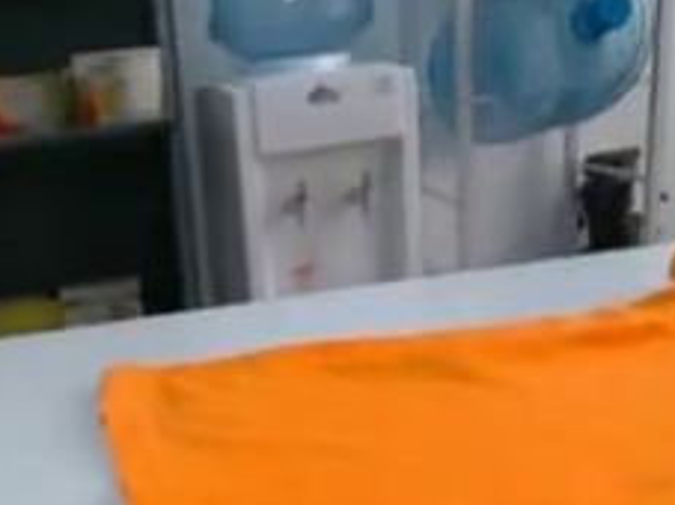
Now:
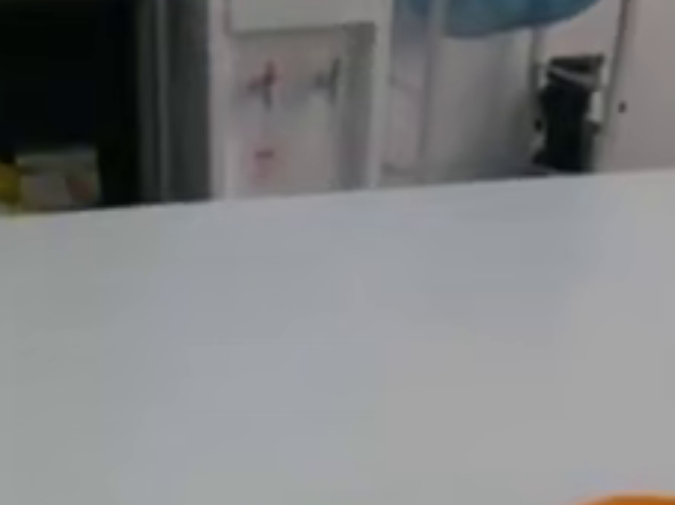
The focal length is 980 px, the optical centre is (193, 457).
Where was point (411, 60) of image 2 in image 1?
[443, 169]
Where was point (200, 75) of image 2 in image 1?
[233, 199]
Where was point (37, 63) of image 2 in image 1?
[77, 202]
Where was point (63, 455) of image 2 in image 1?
out of view
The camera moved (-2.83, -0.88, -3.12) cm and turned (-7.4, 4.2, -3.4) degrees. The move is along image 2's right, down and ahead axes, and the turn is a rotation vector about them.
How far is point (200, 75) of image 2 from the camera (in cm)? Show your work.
In image 1: (233, 199)
Lens distortion: small
Corrected for the turn = (233, 199) rotated by (7.4, -4.2, 3.4) degrees = (181, 59)
Parallax in x = 181 - 200 = -19 px
Pixels from centre = 181 - 193 = -12 px
Depth = (focal length * move right - pixels from centre * move ahead) / parallax = (980 * (-2.83) - (-12) * (-3.12)) / (-19) = (-2773.4 - 37.44) / (-19) = -2810.84 / (-19) = 147.9 cm
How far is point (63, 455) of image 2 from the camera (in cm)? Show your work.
In image 1: out of view, so can't triangulate
Depth: about 37.2 cm
